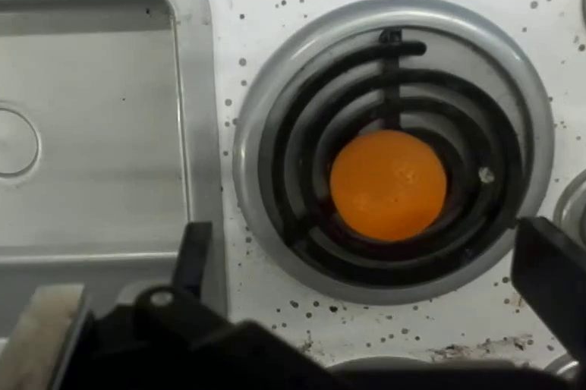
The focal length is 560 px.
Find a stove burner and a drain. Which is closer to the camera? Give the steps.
Stove burner: at (398, 96), depth ~ 21.5 cm
Drain: at (3, 140), depth ~ 31.0 cm
Depths: 21.5 < 31.0
Closer to the camera: stove burner
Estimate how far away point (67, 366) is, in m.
0.093
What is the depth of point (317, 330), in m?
0.254
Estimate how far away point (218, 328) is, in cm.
9.9
